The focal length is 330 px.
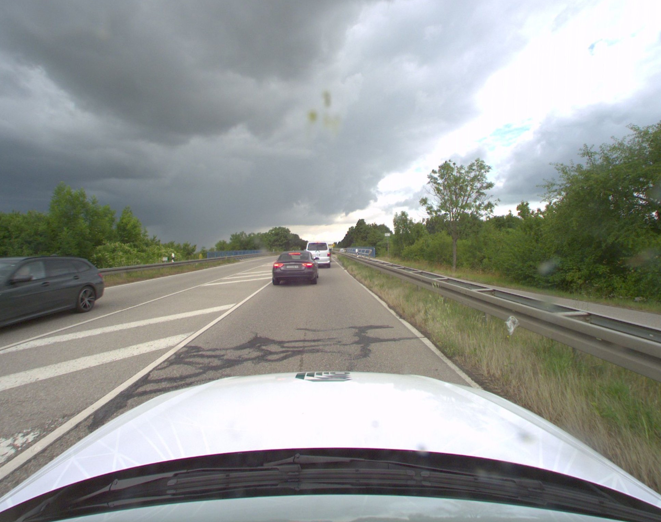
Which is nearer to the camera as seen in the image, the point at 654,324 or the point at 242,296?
the point at 654,324

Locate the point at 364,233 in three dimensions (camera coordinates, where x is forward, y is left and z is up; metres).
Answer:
(72.52, -7.13, 6.07)

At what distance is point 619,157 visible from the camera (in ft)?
28.2

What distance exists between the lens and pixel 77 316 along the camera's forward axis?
7.88 meters

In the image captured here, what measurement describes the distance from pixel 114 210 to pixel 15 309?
911 inches

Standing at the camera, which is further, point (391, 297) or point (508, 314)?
point (391, 297)

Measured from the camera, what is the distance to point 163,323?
6.85 meters

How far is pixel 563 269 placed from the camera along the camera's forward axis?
11.3m

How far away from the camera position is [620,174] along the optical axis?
7902mm

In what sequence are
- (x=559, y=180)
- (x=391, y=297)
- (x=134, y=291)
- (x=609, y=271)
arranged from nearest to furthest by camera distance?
(x=391, y=297), (x=559, y=180), (x=609, y=271), (x=134, y=291)

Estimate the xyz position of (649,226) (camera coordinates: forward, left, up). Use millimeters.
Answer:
(9037, -8339, 897)

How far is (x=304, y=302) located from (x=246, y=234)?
196 ft

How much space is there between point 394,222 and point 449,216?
1551cm

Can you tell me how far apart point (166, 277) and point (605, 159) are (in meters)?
19.4

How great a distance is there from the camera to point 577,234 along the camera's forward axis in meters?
10.7

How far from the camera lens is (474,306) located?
553cm

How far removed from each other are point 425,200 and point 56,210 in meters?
20.5

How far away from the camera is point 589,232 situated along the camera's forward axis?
10.1m

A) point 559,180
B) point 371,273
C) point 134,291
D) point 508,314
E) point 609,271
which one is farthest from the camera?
point 371,273

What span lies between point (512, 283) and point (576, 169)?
14.2 feet

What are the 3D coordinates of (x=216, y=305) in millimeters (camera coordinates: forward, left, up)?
(9052, 3151, -1195)

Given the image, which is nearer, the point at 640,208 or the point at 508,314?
the point at 508,314

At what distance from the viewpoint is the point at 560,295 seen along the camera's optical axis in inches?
382
